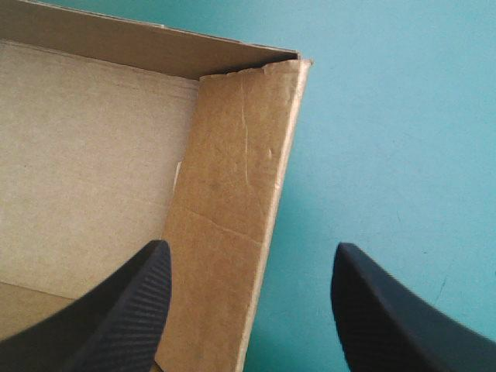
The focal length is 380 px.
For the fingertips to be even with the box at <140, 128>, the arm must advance 15.9 cm.
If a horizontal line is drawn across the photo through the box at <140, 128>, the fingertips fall below it.
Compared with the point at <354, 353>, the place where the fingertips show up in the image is higher.
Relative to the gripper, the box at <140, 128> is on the left.
